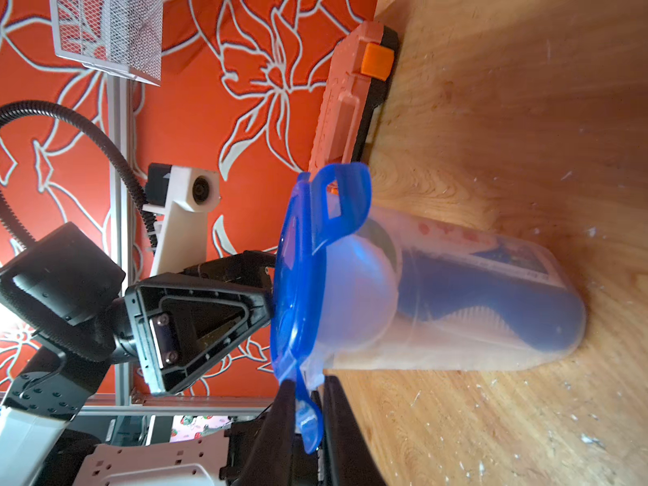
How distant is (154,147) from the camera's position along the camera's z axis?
519 mm

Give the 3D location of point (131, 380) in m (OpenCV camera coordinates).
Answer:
(-0.471, 0.312, 0.647)

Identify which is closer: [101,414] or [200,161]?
[200,161]

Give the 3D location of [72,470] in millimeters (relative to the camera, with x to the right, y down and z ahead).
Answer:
(-313, 264, 328)

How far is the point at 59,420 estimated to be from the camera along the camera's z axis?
258 millimetres

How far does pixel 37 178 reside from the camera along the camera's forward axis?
49.7cm

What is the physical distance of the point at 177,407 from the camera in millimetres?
705

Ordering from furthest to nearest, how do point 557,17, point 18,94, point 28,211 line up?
point 28,211, point 18,94, point 557,17

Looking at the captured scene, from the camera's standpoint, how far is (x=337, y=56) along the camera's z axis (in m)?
0.468

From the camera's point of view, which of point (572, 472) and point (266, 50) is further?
point (266, 50)

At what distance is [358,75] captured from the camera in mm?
374

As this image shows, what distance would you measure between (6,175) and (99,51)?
0.337 m

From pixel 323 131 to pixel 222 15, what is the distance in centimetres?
26.6

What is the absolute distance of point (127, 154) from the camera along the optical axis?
1.628 feet

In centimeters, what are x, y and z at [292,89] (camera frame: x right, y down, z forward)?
(-6.5, -28.9, 53.9)

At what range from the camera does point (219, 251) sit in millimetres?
616

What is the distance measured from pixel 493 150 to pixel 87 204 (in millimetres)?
689

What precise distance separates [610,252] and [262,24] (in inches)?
22.79

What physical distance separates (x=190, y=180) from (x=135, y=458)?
0.384m

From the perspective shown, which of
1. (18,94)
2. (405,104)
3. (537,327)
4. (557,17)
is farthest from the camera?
(18,94)

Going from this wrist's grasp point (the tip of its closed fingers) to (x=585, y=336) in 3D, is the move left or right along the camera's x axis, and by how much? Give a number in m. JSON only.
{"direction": "right", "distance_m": 0.132}

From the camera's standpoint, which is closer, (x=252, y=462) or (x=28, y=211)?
(x=252, y=462)

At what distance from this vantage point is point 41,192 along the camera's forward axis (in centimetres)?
50.6

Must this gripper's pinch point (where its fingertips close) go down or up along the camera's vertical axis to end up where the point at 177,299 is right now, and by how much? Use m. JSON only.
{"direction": "up", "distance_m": 0.019}

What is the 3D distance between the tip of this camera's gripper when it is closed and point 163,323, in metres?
0.103

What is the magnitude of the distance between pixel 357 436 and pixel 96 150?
0.659m

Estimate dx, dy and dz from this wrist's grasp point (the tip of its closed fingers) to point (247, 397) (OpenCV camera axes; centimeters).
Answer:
(-21.6, 35.8, 67.4)
